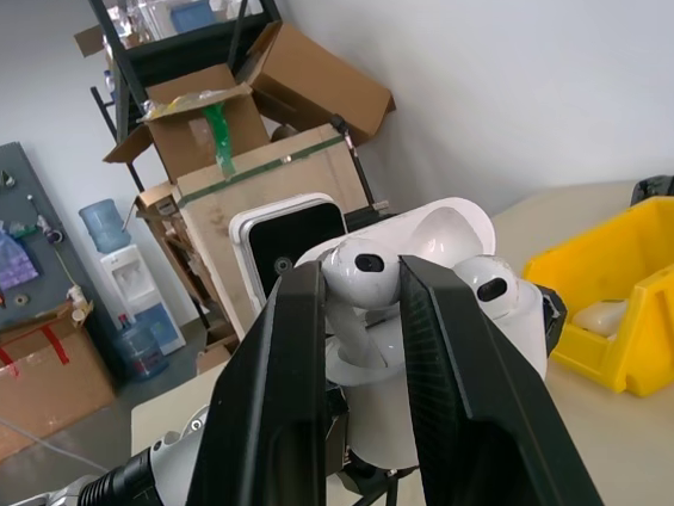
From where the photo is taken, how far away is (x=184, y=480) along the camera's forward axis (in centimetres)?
23.2

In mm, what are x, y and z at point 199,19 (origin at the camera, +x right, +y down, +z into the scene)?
(-411, -699, 1391)

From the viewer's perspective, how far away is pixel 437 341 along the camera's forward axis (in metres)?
0.069

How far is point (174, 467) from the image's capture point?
0.236 meters

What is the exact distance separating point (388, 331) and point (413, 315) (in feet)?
0.070

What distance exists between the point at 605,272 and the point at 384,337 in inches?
15.76

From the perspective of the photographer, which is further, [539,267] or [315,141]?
[315,141]

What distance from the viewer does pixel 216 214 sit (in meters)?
1.039

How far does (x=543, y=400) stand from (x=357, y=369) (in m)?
0.048

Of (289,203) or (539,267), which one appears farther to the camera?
(539,267)

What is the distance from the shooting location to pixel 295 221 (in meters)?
0.200

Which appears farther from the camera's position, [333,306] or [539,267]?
[539,267]

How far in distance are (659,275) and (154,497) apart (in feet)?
1.092

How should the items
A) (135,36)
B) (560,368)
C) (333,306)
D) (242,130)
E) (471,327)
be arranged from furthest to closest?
1. (135,36)
2. (242,130)
3. (560,368)
4. (333,306)
5. (471,327)

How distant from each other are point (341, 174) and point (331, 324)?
1070 mm

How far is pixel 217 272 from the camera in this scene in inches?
41.36

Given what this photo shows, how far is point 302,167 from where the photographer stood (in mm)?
1112

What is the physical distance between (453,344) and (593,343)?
0.309m

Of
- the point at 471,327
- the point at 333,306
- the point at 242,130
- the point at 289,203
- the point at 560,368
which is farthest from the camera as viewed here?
the point at 242,130

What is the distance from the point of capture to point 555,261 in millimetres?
412

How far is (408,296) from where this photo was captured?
8.5 cm

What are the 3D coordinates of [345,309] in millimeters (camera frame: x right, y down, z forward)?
(2, 12, 99)

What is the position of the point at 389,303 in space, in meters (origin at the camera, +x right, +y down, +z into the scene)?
(0.011, 0.010, 0.095)
